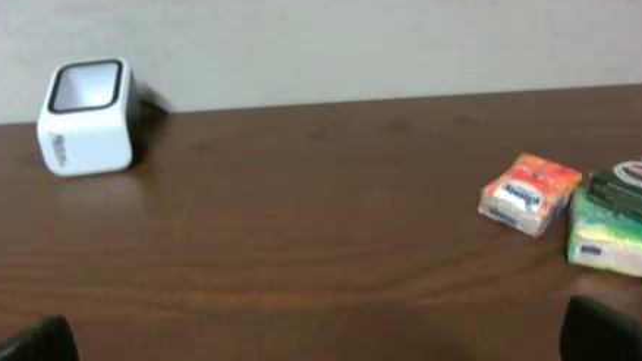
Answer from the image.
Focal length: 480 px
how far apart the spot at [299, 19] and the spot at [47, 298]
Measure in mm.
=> The distance is about 376 mm.
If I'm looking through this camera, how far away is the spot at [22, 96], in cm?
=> Around 57.8 cm.
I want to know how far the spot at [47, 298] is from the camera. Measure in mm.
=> That's 339 mm.
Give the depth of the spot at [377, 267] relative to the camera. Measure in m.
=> That's 0.348 m.
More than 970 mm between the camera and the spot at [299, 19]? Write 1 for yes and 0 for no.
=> 0
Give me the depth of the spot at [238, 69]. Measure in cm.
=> That's 56.7 cm.
